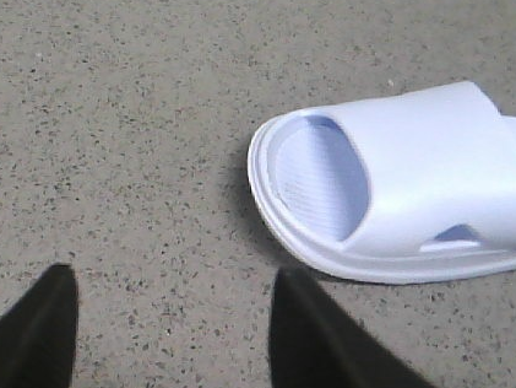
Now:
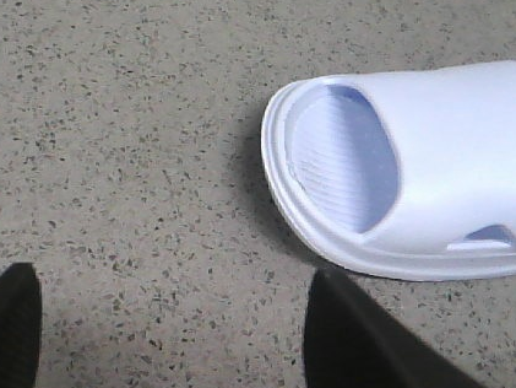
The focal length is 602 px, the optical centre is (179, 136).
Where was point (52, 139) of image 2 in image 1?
[67, 182]
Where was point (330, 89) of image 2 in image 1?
[308, 120]
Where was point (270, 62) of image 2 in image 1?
[256, 101]
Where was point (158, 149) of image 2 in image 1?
[160, 184]
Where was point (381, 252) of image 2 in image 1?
[362, 257]
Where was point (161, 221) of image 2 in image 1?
[166, 246]
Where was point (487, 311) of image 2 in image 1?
[469, 308]
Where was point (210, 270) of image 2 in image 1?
[212, 286]
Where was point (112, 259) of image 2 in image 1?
[125, 281]
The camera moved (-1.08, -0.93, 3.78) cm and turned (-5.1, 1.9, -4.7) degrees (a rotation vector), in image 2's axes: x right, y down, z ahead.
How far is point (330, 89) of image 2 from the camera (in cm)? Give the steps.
In image 1: (308, 120)
Lens distortion: small
With the camera's turn undone = (308, 120) rotated by (5.1, -1.9, 4.7) degrees = (291, 76)
Disparity in x = 291 - 330 = -39 px
Pixels from centre = 291 - 179 = 112 px
Depth = (focal length · move right - pixels from centre · move ahead) / disparity = (602 · (-1.08) - 112 · 3.78) / (-39) = (-650.16 - 423.36) / (-39) = -1073.52 / (-39) = 27.5 cm
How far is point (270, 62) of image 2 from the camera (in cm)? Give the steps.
In image 1: (256, 101)
Lens distortion: small
With the camera's turn undone = (256, 101) rotated by (5.1, -1.9, 4.7) degrees = (241, 53)
Disparity in x = 241 - 270 = -29 px
Pixels from centre = 241 - 179 = 62 px
Depth = (focal length · move right - pixels from centre · move ahead) / disparity = (602 · (-1.08) - 62 · 3.78) / (-29) = (-650.16 - 234.36) / (-29) = -884.52 / (-29) = 30.5 cm
